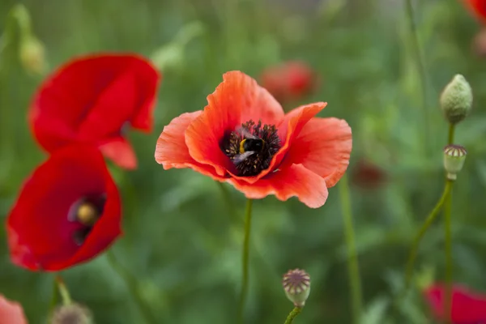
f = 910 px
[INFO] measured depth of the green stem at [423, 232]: 35 cm
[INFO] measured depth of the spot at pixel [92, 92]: 44 cm
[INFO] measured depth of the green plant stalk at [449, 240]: 35 cm
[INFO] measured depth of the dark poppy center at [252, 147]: 35 cm
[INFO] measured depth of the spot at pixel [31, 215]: 40 cm
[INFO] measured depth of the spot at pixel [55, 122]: 42 cm
